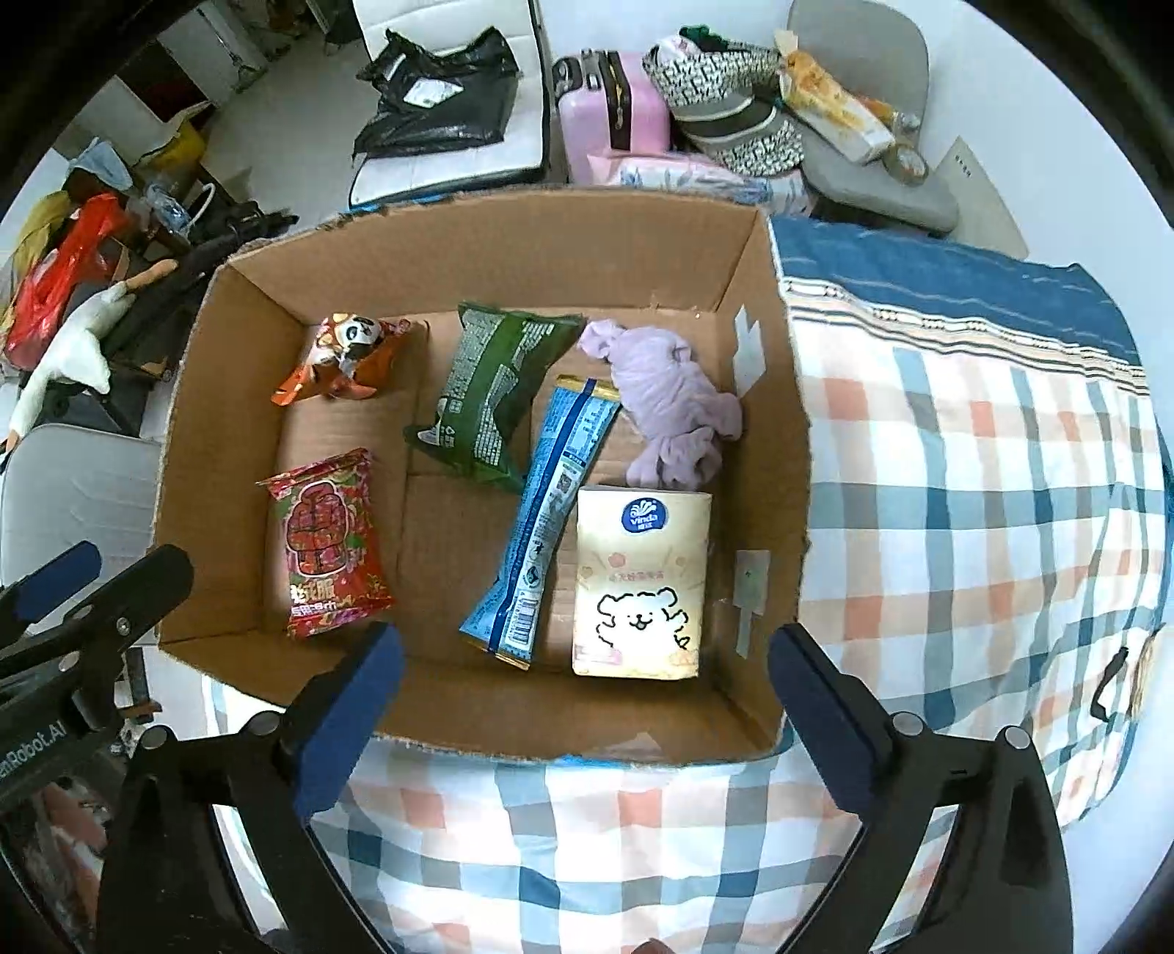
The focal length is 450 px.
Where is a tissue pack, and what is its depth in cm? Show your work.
Pixel: (643, 583)
Endpoints: (575, 579), (705, 588)
Apparent size = sqrt((705 - 575)**2 + (588 - 579)**2) = 130 px
Real size ~ 6.1 cm
Distance = focal length * real size / apparent size = 450 * 6.1 / 130 = 21.1 cm
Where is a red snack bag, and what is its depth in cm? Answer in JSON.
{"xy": [323, 545], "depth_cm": 24.4}
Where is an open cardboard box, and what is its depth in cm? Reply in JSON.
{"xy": [777, 412], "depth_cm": 18.4}
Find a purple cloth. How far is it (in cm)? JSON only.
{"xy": [672, 403], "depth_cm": 22.8}
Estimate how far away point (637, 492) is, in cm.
20.7
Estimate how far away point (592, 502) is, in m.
0.21
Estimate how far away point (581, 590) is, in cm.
20.9
